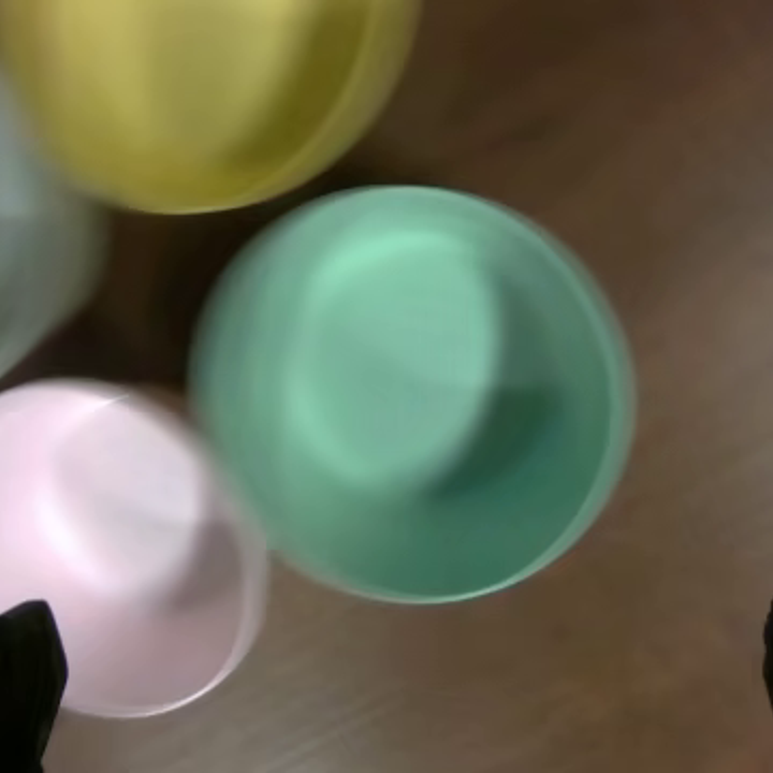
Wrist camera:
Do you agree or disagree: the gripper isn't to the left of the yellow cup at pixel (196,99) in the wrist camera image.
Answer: agree
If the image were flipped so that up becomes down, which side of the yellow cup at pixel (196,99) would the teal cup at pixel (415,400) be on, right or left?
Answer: right
